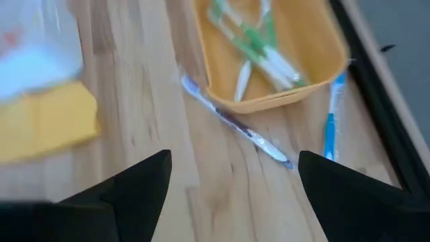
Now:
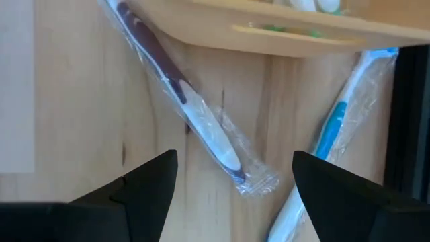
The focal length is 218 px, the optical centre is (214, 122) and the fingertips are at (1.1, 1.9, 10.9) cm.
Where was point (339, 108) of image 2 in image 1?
[329, 117]
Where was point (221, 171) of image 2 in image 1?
[279, 164]
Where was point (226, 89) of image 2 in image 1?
[268, 126]
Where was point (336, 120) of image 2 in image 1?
[330, 123]
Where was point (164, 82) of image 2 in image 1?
[241, 131]
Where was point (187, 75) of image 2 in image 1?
[249, 126]
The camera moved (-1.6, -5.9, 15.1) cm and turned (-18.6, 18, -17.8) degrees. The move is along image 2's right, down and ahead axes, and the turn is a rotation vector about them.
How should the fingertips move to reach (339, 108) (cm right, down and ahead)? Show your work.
Match in image 1: (329, 117)
Lens distortion: small
Without the rotation = (329, 117) rotated by (18.6, -18, 17.8) degrees = (262, 72)
Shift in x = 262 - 339 = -77 px
Pixels from centre = 262 - 214 = 48 px
Depth = (focal length * move right - pixels from centre * move ahead) / shift = (218 * (-1.6) - 48 * 15.1) / (-77) = (-348.8 - 724.8) / (-77) = -1073.6 / (-77) = 13.9 cm
Right of the camera = (x - centre x) * depth / focal length = (339 - 214) * 13.9 / 218 = 8.0 cm
Down from the camera = (y - centre y) * depth / focal length = (108 - 122) * 13.9 / 218 = -0.9 cm
From the fingertips = (right, down, depth) - fingertips = (8.0, -0.9, 13.9) - (1.1, 1.9, 10.9) = (6.9, -2.8, 3.0) cm
If I closed now, would that point be between the fingertips? no
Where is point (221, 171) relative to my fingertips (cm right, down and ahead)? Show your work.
Match in image 1: (279, 164)
Lens distortion: small
Without the rotation = (279, 164) rotated by (18.6, -18, 17.8) degrees = (204, 99)
Shift in y = 99 - 171 = -72 px
Pixels from centre = 99 - 122 = -23 px
Depth = (focal length * move down - pixels from centre * move ahead) / shift = (218 * (-5.9) - (-23) * 15.1) / (-72) = (-1286.2 - (-347.3)) / (-72) = -938.9 / (-72) = 13.0 cm
Right of the camera = (x - centre x) * depth / focal length = (221 - 214) * 13.0 / 218 = 0.4 cm
Down from the camera = (y - centre y) * depth / focal length = (171 - 122) * 13.0 / 218 = 2.9 cm
From the fingertips = (right, down, depth) - fingertips = (0.4, 2.9, 13.0) - (1.1, 1.9, 10.9) = (-0.7, 1.0, 2.1) cm
If I closed now, would that point be between the fingertips? no
